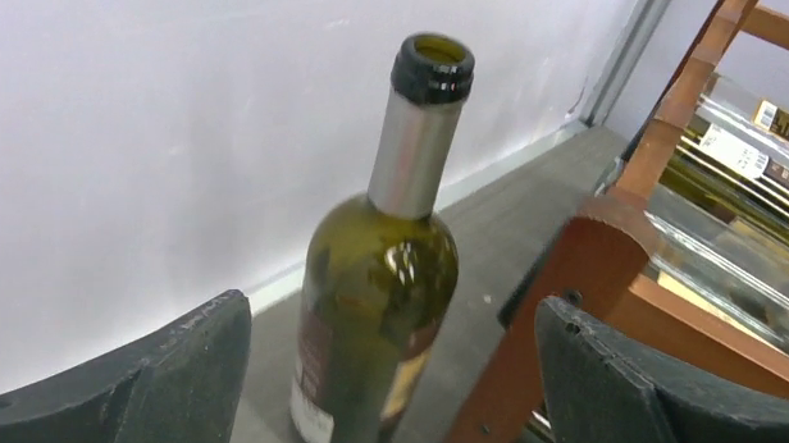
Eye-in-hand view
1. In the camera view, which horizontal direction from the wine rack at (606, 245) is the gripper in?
left
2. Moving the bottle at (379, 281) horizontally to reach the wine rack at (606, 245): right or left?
right
